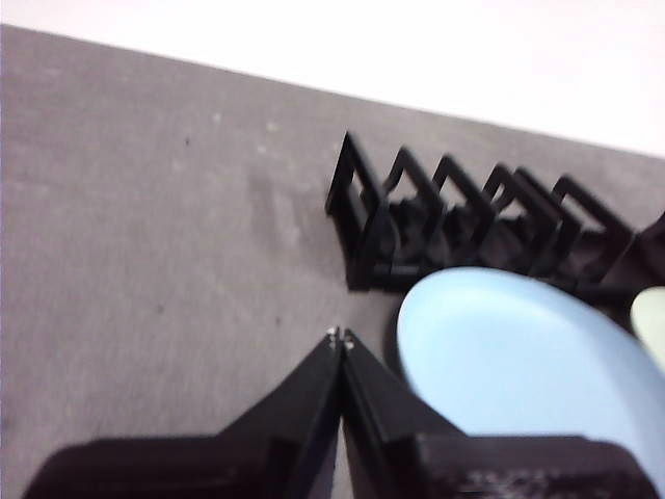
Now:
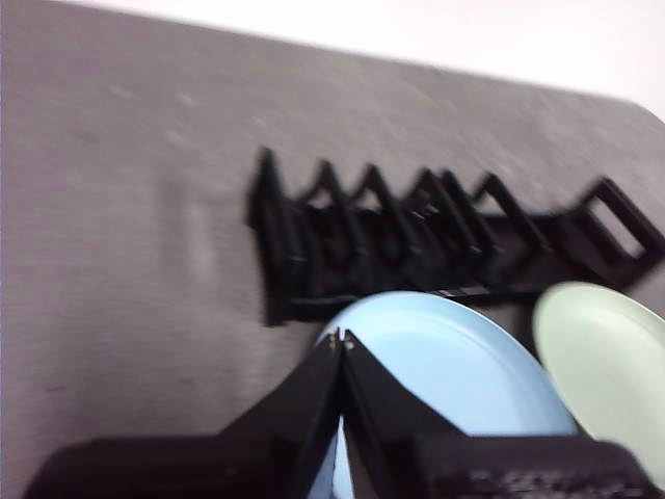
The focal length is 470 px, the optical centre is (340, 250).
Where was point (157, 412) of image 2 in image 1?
[249, 339]
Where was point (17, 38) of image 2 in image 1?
[134, 77]
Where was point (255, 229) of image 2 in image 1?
[335, 216]
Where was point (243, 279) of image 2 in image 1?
[326, 252]
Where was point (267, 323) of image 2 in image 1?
[349, 287]
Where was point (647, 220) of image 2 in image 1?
out of view
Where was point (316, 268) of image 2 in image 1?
[397, 243]
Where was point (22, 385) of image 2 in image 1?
[127, 300]
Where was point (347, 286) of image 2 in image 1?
[425, 260]
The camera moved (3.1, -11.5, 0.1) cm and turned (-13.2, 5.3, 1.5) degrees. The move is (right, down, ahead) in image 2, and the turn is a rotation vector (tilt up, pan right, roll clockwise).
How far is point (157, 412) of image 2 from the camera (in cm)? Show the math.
In image 1: (249, 339)
Lens distortion: small
Without the rotation = (249, 339) rotated by (13.2, -5.3, -1.5) degrees = (206, 233)
Disparity in y = 233 - 412 = -179 px
Pixels from centre = 233 - 250 = -17 px
Depth = (focal length * move down - pixels from centre * move ahead) / disparity = (470 * (-11.5) - (-17) * 0.1) / (-179) = (-5405 - (-1.7)) / (-179) = -5403.3 / (-179) = 30.2 cm
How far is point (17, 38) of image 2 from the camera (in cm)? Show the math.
In image 1: (134, 77)
Lens distortion: small
Without the rotation = (134, 77) rotated by (13.2, -5.3, -1.5) degrees = (42, -66)
Disparity in y = -66 - 38 = -104 px
Pixels from centre = -66 - 250 = -316 px
Depth = (focal length * move down - pixels from centre * move ahead) / disparity = (470 * (-11.5) - (-316) * 0.1) / (-104) = (-5405 - (-31.6)) / (-104) = -5373.4 / (-104) = 51.7 cm
